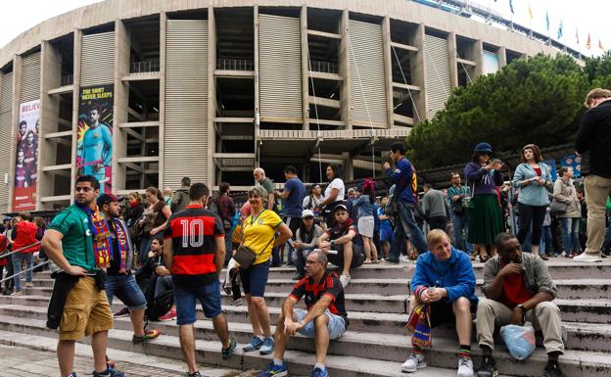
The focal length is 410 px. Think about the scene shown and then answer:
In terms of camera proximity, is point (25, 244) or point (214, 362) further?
point (25, 244)

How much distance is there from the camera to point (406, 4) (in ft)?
108

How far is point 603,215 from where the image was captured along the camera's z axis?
4.44 metres

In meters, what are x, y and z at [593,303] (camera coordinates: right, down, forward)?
(2.69, 1.07, 3.80)

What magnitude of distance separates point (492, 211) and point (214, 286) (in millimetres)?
3857

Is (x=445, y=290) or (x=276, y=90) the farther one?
(x=276, y=90)

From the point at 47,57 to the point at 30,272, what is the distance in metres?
29.7

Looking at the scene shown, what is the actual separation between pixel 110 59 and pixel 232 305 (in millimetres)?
30047

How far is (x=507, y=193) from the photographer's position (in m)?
7.96

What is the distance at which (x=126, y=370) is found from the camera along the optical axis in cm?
447

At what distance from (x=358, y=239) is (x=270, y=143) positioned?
22812 mm

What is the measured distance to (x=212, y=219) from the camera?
407cm

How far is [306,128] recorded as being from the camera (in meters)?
28.9

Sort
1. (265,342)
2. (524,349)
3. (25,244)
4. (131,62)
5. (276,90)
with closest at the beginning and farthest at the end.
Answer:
(524,349) → (265,342) → (25,244) → (276,90) → (131,62)

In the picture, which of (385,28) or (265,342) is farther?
(385,28)

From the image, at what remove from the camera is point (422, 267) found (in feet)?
12.9

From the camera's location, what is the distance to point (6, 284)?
32.0 feet

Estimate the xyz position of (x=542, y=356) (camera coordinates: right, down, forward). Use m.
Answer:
(1.87, 1.33, 3.22)

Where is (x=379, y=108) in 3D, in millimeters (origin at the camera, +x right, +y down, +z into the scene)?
(5604, -6087, 30922)

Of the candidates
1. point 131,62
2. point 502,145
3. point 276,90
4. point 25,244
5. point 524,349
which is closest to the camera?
point 524,349

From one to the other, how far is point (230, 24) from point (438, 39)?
17068 millimetres

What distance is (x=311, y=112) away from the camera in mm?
31156

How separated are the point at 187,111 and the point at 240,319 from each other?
26396 mm
